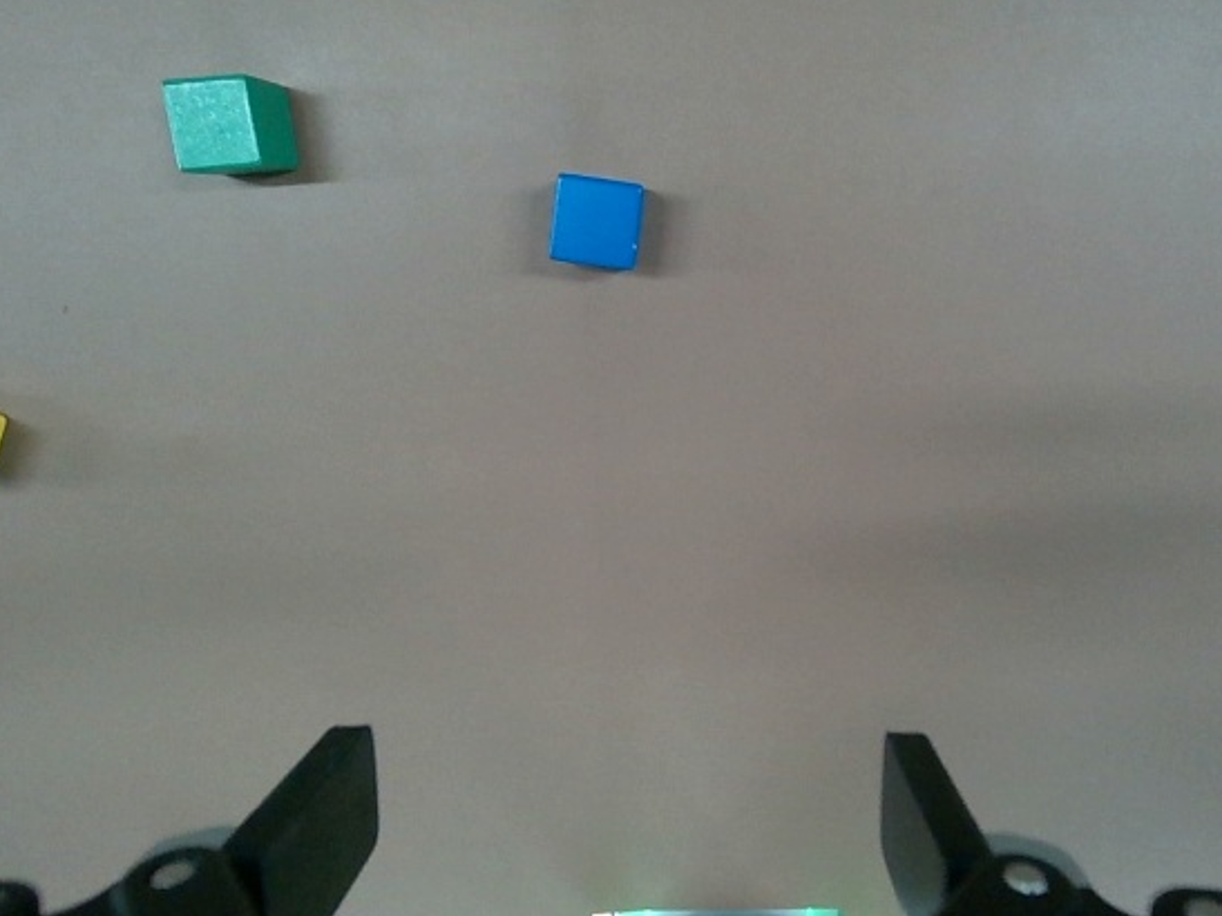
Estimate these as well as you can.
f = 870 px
To widen the gap between the block located at (231, 121) and the small deep blue cube located at (597, 211) by nudging only the small deep blue cube located at (597, 211), which side of the small deep blue cube located at (597, 211) do you touch, left or right, in the camera's view? left
If the wrist camera were aimed at the block located at (231, 121), which way should it pan to aim at the small deep blue cube located at (597, 211), left or right? right
